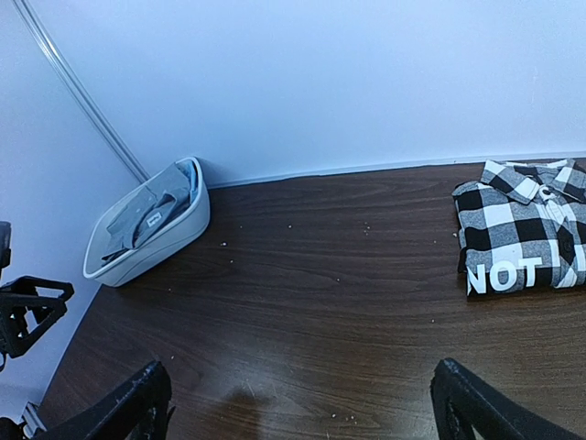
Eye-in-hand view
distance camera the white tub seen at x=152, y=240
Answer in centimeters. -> Close to 56.3 cm.
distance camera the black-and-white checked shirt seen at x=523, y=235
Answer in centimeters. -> Close to 31.0 cm.
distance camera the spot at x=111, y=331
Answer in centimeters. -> Close to 54.2 cm.
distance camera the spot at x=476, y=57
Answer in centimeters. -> Close to 38.5 cm.
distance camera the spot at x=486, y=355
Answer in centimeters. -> Close to 28.1 cm.
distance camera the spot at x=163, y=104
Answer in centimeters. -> Close to 64.1 cm.
